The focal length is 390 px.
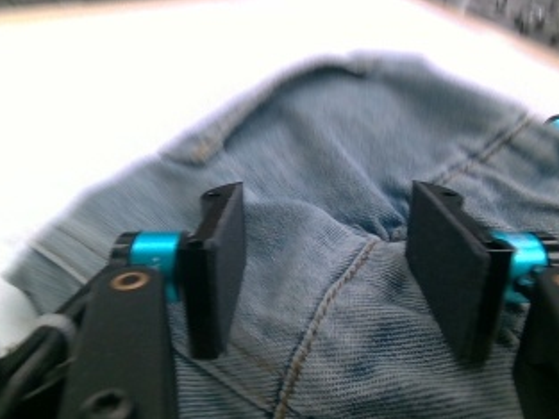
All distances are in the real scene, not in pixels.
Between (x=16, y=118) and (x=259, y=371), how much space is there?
213 millimetres

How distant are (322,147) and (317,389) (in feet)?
0.251

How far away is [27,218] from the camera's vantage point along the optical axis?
172 millimetres

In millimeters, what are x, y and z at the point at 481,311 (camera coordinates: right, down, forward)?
(39, 20, 73)

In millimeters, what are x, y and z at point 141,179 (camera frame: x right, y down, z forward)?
(-43, -10, 125)

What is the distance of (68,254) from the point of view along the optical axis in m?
0.105

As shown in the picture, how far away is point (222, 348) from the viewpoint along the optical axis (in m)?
0.081

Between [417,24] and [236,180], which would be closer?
[236,180]

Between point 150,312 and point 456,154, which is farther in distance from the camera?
point 456,154

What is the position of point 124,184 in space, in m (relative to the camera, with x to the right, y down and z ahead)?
(-0.049, -0.008, 0.124)

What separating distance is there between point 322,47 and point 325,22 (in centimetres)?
6.2

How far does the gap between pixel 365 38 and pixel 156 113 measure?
0.766ft

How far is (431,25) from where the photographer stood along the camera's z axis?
0.431 meters

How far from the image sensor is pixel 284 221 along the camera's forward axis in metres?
0.102

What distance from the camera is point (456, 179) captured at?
126 millimetres

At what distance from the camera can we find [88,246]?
0.105 metres

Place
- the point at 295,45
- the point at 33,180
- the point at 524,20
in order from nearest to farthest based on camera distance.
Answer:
the point at 33,180
the point at 295,45
the point at 524,20

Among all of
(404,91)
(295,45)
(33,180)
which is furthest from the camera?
(295,45)

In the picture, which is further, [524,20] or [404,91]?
[524,20]

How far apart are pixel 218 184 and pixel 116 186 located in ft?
0.111

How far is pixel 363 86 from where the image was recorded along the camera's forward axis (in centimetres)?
16.0

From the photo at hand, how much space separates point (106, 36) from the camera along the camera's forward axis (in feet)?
0.981
